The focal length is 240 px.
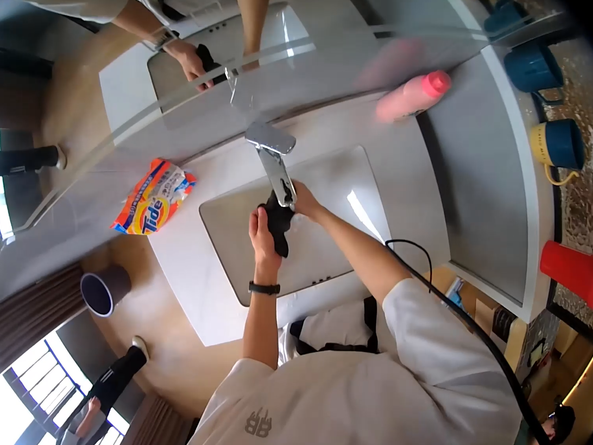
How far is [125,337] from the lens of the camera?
140.9 cm

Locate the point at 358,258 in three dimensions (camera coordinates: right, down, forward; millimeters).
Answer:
(118, 66, 447)

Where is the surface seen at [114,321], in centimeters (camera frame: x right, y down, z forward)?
(-140.9, 75.2, 137.3)

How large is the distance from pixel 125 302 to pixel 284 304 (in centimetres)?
150.4

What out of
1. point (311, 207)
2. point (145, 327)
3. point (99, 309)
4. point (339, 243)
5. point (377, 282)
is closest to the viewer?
point (377, 282)

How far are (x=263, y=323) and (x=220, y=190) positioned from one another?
12.95 inches

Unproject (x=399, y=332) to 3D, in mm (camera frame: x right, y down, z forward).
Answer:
(145, 146, 284)

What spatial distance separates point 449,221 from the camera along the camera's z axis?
0.578 m

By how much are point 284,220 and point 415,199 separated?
34.5cm

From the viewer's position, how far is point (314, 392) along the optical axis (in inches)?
11.85

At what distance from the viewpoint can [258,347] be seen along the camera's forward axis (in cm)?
40.2

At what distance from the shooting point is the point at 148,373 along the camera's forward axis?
1505 mm

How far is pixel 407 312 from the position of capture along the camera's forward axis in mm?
299

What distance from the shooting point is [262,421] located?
253mm

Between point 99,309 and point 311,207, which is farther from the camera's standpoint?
point 99,309

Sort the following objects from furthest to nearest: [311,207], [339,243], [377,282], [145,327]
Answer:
[145,327], [311,207], [339,243], [377,282]

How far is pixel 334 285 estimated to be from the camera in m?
0.602

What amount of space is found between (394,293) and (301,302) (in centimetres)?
31.9

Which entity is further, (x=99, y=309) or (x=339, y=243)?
(x=99, y=309)

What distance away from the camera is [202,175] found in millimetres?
551

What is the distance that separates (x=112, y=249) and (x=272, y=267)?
148.8 centimetres

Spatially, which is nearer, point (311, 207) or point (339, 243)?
point (339, 243)

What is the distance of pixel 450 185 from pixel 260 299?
585 mm
